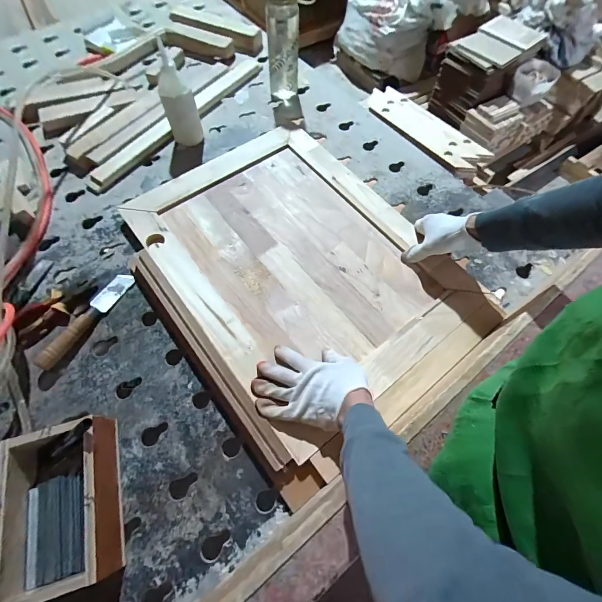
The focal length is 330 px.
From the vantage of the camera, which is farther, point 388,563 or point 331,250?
point 331,250

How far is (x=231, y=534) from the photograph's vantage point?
0.45 metres

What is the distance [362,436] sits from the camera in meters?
0.33

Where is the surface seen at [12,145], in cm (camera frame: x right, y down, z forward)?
(-62.5, -33.7, 71.3)

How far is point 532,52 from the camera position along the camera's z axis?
1.39 m

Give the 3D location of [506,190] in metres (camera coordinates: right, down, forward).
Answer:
(0.943, -0.505, 1.509)

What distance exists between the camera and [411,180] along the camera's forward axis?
738mm

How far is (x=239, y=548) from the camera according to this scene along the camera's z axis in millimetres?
438

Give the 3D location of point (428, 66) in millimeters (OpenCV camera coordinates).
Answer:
(662, -1220, 1709)

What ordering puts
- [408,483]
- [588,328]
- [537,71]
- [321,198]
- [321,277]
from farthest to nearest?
[537,71], [321,198], [321,277], [408,483], [588,328]

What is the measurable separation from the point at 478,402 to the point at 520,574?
19.9 cm

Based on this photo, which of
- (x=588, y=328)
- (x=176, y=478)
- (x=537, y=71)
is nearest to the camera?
(x=588, y=328)

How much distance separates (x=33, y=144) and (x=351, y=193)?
2.289 ft

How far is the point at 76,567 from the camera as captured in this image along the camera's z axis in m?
0.40

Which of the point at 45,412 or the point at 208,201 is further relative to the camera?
the point at 208,201

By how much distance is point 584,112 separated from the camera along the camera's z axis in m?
1.58

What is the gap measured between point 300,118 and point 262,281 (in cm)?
46.5

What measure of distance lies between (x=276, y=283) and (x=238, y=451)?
27.8 centimetres

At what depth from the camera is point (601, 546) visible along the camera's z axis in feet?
0.52

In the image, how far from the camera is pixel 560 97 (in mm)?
1485

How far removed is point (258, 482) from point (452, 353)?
1.182 ft

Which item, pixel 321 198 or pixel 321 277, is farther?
pixel 321 198

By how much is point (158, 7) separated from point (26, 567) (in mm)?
1291
